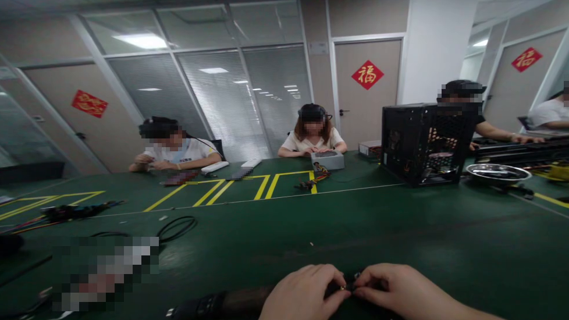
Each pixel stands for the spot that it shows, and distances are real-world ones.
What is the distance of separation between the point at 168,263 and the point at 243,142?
13.873ft

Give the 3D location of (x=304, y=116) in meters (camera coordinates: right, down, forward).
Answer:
(0.142, -0.383, 1.205)

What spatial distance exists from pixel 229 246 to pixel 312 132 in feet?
3.400

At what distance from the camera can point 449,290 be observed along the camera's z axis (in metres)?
0.257

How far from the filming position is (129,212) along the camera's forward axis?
2.531 ft

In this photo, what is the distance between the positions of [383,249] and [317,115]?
1.068 meters

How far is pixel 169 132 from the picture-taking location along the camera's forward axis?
1.394 metres

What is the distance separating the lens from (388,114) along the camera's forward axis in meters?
0.658

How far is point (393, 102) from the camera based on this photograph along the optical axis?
100.95 inches

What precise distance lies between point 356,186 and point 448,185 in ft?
1.055

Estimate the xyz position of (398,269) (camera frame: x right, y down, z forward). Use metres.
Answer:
(0.166, 0.215, 0.225)

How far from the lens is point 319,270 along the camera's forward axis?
253 mm

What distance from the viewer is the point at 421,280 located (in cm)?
20.0

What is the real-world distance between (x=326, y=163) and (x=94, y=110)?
13.436 feet

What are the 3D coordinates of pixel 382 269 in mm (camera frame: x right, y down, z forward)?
(149, 223, 238)

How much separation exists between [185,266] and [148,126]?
1248 mm

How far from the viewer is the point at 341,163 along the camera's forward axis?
0.842m

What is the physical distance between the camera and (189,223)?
590 millimetres
